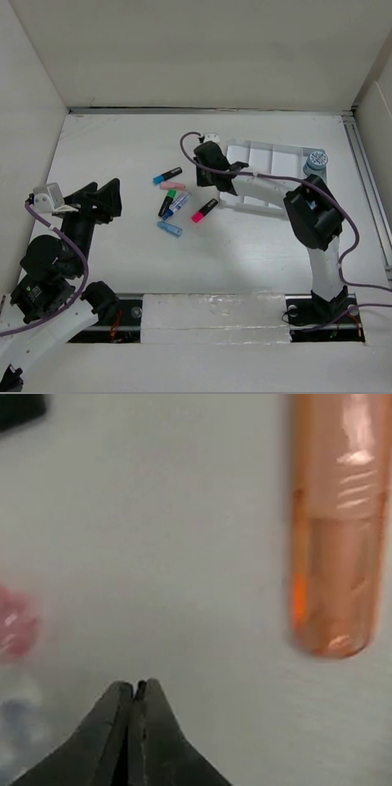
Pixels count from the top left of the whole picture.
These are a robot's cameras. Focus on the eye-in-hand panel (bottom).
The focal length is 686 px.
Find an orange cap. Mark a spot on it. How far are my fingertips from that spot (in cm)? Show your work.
Where the fingertips would meet: pixel (136, 694), depth ≈ 14.9 cm
Orange cap: pixel (344, 490), depth ≈ 17.5 cm
Forward = object depth − fingertip depth = 17.5 − 14.9 = 2.6 cm
Right of the fingertips ≈ 5.2 cm
Down from the fingertips ≈ -4.9 cm
Total distance = √(forward² + right² + down²) = √(2.6² + 5.2² + (-4.9)²) = 7.6 cm
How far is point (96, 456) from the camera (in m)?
0.199
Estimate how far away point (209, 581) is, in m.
0.195
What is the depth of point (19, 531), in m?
0.204
